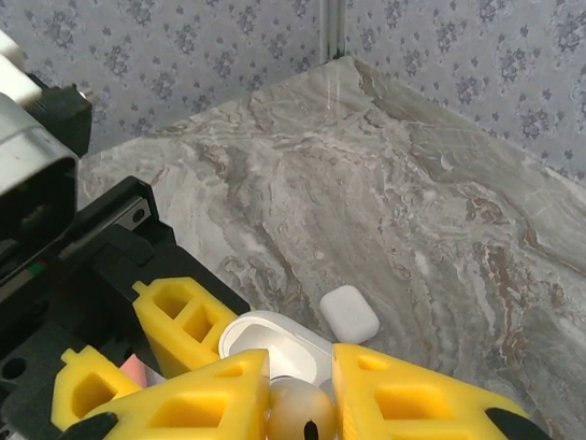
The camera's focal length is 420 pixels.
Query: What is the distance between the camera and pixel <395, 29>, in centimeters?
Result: 71.0 centimeters
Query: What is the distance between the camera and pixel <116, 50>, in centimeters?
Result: 62.7 centimeters
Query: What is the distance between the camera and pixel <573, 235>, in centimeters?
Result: 48.4 centimeters
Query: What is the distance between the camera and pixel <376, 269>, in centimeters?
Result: 46.6 centimeters
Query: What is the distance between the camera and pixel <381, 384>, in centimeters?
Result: 7.2 centimeters
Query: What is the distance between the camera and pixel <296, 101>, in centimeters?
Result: 70.6 centimeters
